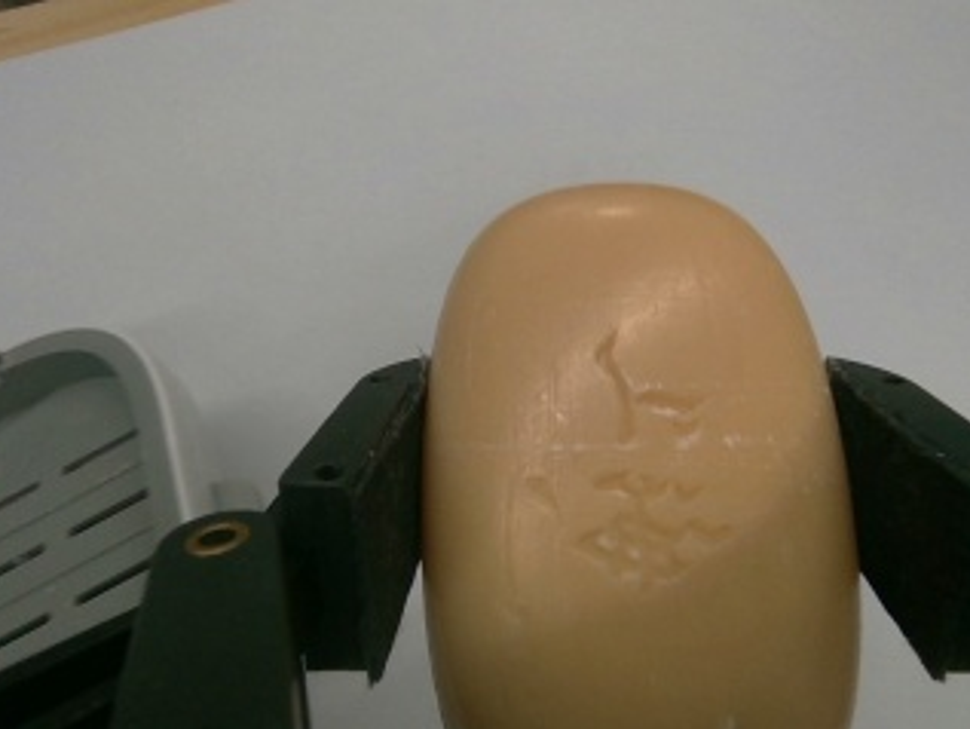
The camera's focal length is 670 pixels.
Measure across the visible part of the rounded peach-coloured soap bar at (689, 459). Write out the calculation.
True span ≈ 5.2 cm
Edge pixels: (426, 459), (839, 459)
Span in the image = 839 − 426 = 413 px
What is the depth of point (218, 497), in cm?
14.8
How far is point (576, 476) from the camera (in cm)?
7.7
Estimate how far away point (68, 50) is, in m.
0.289
